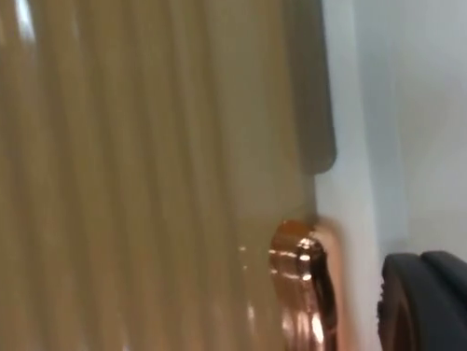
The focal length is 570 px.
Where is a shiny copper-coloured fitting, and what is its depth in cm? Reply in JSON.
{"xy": [303, 286], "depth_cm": 12.8}
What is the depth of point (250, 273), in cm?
13.1
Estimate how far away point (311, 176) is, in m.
0.137
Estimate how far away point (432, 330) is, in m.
0.088
